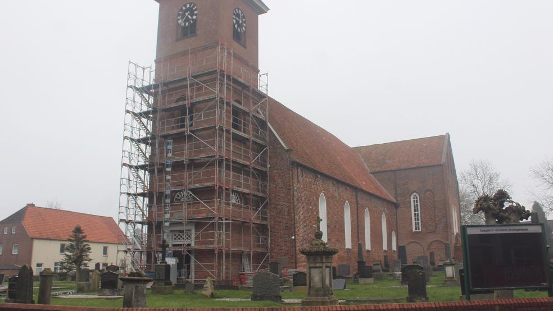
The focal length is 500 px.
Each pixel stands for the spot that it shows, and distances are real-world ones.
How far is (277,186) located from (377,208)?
14.8 metres

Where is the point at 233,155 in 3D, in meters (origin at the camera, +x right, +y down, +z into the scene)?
(-2.23, 0.01, 26.12)

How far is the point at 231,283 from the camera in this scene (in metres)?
23.2

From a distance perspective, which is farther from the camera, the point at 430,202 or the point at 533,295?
the point at 430,202

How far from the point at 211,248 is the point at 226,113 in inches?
274

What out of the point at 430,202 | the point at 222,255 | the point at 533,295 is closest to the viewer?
the point at 533,295

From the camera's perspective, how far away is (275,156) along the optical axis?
27.5 meters

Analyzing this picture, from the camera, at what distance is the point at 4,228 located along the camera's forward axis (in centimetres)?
4812

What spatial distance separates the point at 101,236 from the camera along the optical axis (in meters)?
53.4

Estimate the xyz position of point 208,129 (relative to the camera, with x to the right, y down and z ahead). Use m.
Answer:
(-3.41, -1.28, 25.08)

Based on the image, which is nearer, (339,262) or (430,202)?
(339,262)

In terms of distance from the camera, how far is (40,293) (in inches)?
540

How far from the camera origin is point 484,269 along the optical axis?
35.5ft

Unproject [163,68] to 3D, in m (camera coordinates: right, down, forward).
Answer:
(-6.21, -4.82, 27.70)

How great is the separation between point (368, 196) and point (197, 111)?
1692cm

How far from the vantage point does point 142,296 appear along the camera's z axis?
1186 cm

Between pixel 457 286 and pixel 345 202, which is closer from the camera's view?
pixel 457 286

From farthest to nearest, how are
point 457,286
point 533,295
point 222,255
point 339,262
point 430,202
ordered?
point 430,202 > point 339,262 > point 222,255 > point 457,286 > point 533,295

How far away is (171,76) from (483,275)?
20.5 metres

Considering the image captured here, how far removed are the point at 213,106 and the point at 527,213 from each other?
15.4 metres

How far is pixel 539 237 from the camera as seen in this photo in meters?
10.9

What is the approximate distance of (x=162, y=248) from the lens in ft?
72.2

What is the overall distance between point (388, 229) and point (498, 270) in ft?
101
